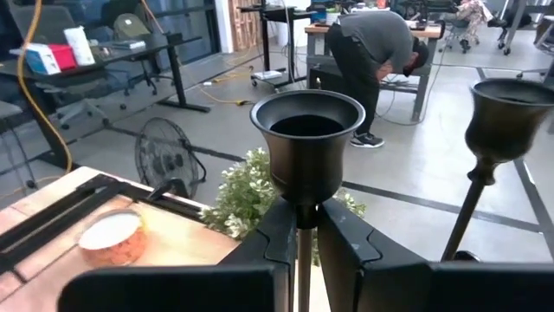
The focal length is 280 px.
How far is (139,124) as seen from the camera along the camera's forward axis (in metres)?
2.866

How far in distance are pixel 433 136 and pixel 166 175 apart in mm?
2204

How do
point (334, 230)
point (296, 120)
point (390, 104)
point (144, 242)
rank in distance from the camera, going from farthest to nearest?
point (390, 104) → point (144, 242) → point (296, 120) → point (334, 230)

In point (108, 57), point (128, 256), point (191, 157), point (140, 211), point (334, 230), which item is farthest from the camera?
point (108, 57)

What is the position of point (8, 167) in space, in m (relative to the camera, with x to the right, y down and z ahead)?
(-2.092, 0.083, 2.118)

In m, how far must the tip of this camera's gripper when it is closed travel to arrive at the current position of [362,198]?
1.807

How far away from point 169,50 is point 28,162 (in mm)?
1575

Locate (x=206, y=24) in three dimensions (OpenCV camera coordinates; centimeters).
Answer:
(-135.6, -234.2, 495.5)

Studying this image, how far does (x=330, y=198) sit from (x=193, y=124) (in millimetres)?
2934

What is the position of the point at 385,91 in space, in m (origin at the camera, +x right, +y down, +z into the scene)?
(1.195, -0.759, 3.256)

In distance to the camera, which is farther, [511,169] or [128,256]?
[511,169]

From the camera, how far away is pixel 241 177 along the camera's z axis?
1.036 feet

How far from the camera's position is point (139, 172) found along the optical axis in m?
1.451

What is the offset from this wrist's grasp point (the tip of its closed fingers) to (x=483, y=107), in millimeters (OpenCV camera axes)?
(71, -38, 5)

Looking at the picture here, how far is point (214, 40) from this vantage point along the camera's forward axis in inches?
204.79

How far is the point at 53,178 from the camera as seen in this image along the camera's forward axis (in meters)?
2.044

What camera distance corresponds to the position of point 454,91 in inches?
132.32

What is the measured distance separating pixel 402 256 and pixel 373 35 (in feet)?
6.281

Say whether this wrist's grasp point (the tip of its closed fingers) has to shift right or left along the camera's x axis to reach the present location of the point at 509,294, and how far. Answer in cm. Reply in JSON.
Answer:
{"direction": "right", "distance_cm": 1.9}

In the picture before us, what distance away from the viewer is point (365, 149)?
2.337 m

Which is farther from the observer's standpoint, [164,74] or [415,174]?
[164,74]

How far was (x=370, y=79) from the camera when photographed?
1856mm

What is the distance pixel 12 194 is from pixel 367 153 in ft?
8.291

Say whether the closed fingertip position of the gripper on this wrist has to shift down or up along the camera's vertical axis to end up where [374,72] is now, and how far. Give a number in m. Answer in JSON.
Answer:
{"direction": "up", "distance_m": 0.566}

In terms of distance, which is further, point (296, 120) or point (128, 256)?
point (128, 256)

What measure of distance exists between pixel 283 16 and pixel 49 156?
102.12 inches

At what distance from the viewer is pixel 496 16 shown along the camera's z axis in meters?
4.752
